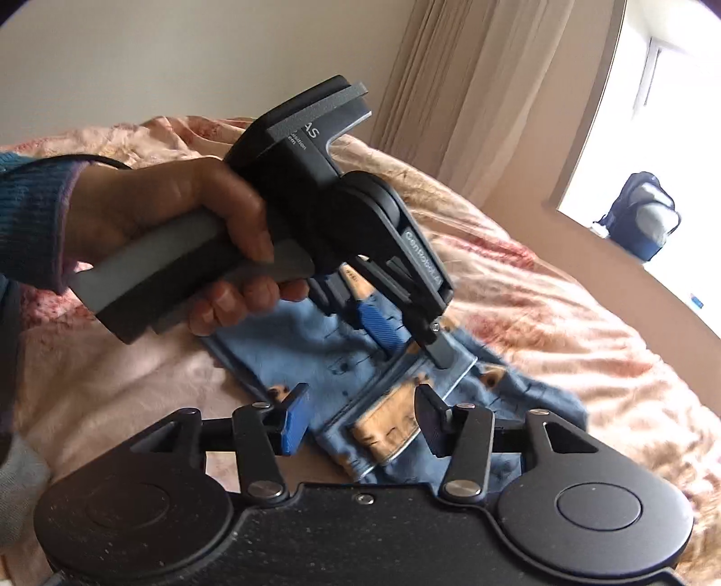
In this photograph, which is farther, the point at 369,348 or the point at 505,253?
the point at 505,253

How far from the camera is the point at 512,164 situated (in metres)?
1.567

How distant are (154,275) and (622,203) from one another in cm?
187.9

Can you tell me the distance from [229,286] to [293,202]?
5.3 centimetres

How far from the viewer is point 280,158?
14.4cm

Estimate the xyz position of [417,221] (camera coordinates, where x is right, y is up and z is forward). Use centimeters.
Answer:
(8.2, 13.9, 50.4)

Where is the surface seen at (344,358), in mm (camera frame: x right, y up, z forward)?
(-14, -33, 241)

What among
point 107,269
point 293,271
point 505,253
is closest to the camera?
point 107,269

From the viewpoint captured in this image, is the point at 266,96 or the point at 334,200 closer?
the point at 334,200

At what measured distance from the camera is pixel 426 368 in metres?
0.233

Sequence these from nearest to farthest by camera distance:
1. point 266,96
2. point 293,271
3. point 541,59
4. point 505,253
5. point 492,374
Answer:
point 293,271 < point 492,374 < point 505,253 < point 541,59 < point 266,96

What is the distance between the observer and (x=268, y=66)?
1.483 m

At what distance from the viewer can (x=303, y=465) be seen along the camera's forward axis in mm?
176

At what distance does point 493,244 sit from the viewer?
490mm

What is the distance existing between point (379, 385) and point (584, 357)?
259mm

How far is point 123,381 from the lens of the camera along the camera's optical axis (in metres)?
0.172

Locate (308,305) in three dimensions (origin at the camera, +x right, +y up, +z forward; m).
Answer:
(-0.045, 0.005, 0.275)

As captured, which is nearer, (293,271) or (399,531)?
(399,531)

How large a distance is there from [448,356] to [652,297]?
1531 millimetres

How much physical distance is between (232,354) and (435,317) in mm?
136

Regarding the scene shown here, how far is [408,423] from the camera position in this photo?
0.662ft

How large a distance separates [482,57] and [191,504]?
85.71 inches

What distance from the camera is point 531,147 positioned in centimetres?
146.3
